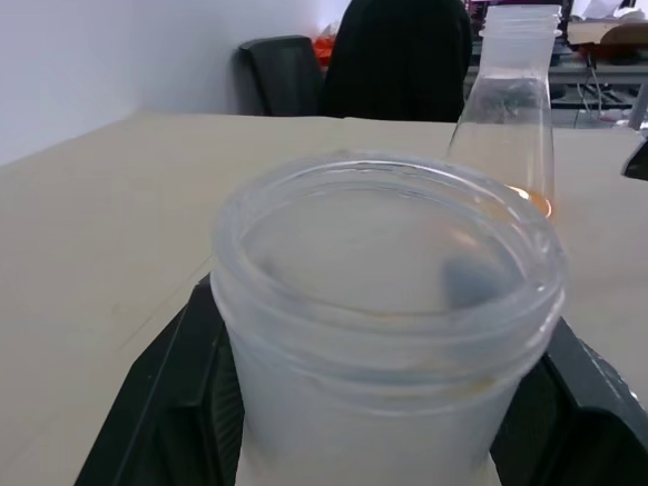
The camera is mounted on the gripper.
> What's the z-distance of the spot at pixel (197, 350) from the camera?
2.5 inches
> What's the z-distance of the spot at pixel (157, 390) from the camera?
2.3 inches
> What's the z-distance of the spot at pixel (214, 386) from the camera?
2.4 inches
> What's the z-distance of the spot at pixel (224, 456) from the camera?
2.5 inches
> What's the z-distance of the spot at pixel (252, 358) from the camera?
2.5 inches
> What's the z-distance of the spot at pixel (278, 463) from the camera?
2.9 inches
